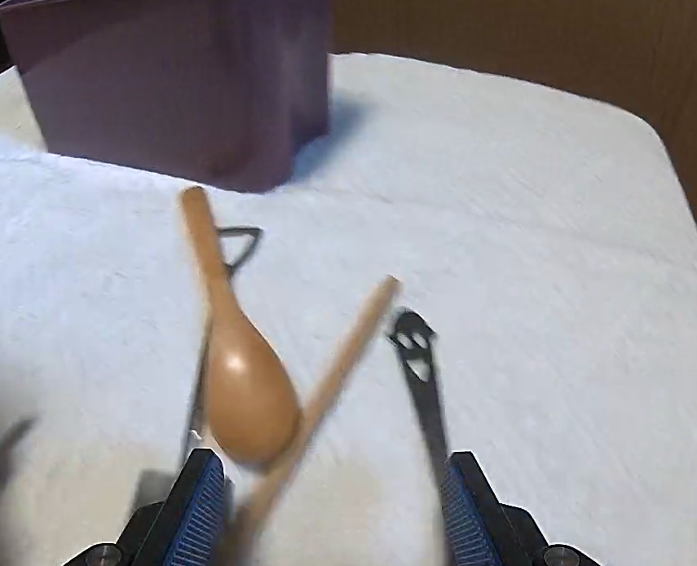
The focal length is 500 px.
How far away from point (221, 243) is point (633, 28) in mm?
597

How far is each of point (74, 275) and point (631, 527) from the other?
0.804 ft

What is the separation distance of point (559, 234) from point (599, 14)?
1.648 ft

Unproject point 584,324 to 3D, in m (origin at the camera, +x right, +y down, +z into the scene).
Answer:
(0.097, 0.015, 0.189)

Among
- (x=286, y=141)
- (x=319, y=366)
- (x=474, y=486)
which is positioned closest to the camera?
(x=474, y=486)

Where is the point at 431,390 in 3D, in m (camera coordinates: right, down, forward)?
(0.029, 0.037, 0.168)

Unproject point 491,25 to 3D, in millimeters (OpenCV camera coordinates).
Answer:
(212, -382, 652)

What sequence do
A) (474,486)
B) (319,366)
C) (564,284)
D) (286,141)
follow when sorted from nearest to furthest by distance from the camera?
(474,486)
(319,366)
(564,284)
(286,141)

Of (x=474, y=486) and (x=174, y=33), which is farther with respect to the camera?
(x=174, y=33)

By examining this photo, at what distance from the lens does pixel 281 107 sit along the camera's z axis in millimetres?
216

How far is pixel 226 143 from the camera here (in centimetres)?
22.4

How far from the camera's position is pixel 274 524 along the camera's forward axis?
0.136 metres

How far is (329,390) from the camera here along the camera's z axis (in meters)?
0.167

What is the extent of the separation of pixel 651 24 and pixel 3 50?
246.6 cm

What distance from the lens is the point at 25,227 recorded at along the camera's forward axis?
0.747 feet

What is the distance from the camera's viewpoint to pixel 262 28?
0.182 meters

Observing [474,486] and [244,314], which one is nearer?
[474,486]

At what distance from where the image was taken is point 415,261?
8.27 inches

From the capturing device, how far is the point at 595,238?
0.224 metres

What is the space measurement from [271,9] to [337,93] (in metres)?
0.135

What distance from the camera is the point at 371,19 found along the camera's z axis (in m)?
0.796

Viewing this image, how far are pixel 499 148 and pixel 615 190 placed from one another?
0.233ft

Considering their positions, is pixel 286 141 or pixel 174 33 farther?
pixel 286 141
